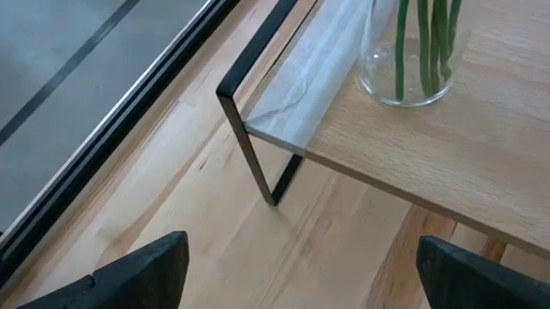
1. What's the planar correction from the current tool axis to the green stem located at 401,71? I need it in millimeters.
62 right, then 52 up
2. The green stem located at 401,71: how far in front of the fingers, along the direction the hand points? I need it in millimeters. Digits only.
117
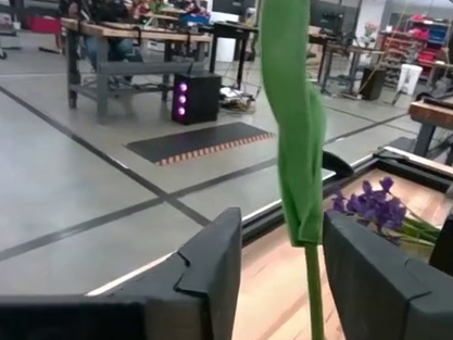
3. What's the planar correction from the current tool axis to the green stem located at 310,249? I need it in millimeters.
7 right, then 7 down
